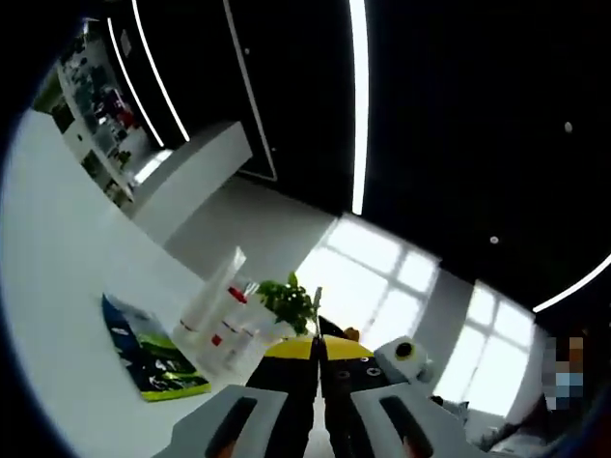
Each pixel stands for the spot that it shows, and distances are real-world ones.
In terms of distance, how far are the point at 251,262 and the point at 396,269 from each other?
1846mm

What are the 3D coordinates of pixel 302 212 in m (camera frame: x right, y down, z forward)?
(-0.042, -0.242, 2.939)

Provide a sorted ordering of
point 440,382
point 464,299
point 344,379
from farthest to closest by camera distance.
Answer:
point 464,299, point 440,382, point 344,379

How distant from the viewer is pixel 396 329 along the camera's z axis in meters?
1.949

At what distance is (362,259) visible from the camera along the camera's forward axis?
2496 mm

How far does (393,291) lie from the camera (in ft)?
7.295

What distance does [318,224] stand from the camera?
2803 millimetres

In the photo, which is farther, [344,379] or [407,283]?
[407,283]

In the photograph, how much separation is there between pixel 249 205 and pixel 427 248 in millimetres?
2703

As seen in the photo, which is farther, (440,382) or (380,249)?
(380,249)

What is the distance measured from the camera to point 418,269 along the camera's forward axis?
7.702 feet

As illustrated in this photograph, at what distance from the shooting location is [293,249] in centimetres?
260.4

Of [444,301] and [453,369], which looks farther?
[444,301]

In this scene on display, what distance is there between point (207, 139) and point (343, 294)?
252.6 centimetres

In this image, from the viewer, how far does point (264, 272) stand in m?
2.436

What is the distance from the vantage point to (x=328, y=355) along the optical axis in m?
0.080

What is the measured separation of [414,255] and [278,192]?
2222 millimetres

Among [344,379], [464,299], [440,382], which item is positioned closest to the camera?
[344,379]

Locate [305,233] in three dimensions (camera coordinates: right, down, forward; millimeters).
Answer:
(0, 58, 2736)

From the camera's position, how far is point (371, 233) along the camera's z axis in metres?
2.708

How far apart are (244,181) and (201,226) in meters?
1.085

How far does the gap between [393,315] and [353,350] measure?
238.9 centimetres

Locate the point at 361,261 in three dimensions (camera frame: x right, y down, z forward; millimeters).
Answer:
(702, 402, 2482)
